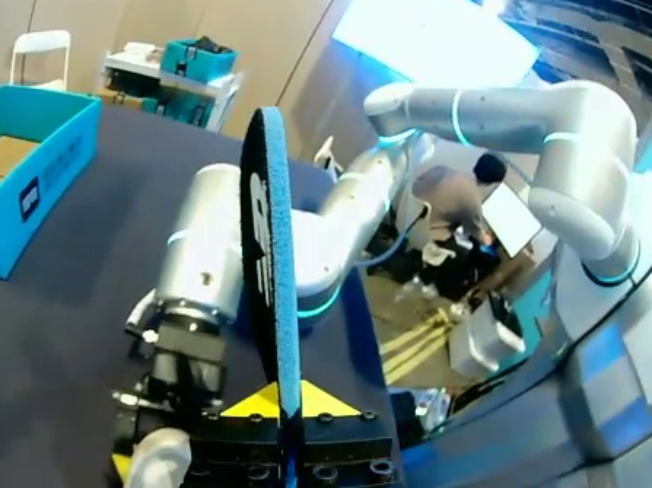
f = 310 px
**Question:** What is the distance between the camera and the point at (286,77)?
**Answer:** 6.3 ft.

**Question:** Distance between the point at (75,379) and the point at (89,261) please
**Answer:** 0.6 ft.

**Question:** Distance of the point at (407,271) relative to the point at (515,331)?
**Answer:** 2.9 ft.

